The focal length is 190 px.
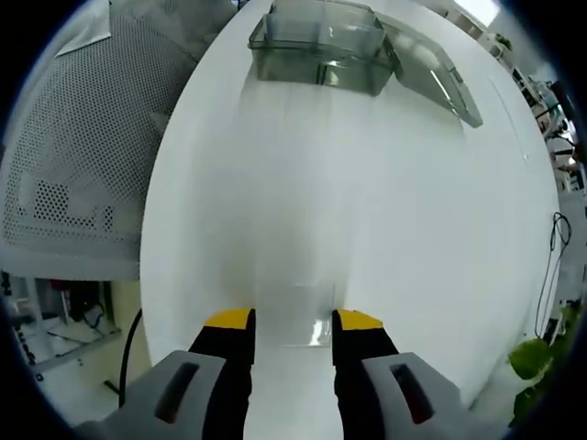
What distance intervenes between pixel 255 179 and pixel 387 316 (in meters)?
0.137

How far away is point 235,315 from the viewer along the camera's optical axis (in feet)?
0.300

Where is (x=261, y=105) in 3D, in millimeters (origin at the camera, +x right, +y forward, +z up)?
(-26, 135, 96)

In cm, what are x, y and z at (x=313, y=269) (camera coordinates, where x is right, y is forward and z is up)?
(1.2, 12.3, -2.9)

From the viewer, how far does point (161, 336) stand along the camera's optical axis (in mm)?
115

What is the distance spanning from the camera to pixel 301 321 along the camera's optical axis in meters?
0.119

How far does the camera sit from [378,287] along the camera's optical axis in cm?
12.2

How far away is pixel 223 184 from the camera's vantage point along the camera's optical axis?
12.8 cm

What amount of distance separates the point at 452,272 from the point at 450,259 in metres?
0.012

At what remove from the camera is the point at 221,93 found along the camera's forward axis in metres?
0.136

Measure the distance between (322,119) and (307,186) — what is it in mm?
58

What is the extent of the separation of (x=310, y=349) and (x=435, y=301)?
0.108m

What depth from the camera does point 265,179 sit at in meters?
0.128

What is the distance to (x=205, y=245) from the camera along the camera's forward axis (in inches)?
4.85

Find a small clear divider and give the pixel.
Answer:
[295, 306]
